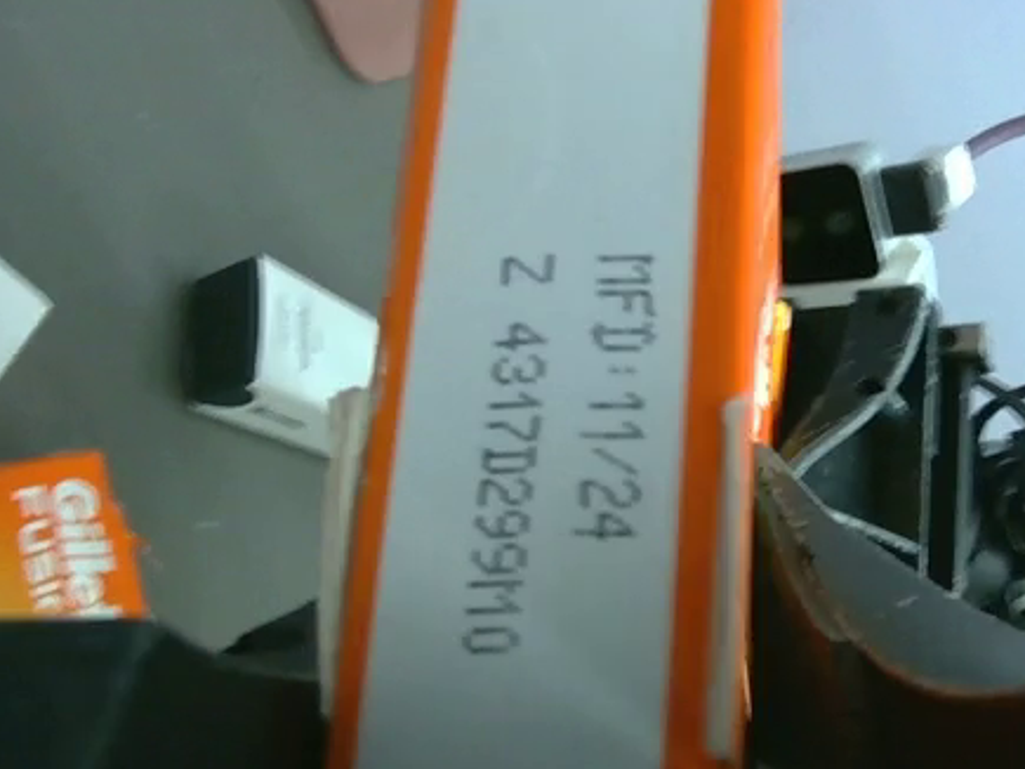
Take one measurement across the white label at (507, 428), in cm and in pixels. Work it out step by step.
Real size ≈ 2.4 cm
Endpoints: (400, 422), (682, 440)
Size in pixels = sqrt((682 - 400)^2 + (440 - 422)^2) = 283 px
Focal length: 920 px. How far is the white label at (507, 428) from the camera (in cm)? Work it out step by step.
Distance = focal length * real size / size in pixels = 920 * 2.4 / 283 = 7.8 cm
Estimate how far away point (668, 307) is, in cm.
8.1
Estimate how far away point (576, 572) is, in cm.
7.5
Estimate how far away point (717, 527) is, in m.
0.08
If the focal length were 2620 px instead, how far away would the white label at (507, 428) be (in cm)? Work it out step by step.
Distance = focal length * real size / size in pixels = 2620 * 2.4 / 283 = 22.2 cm
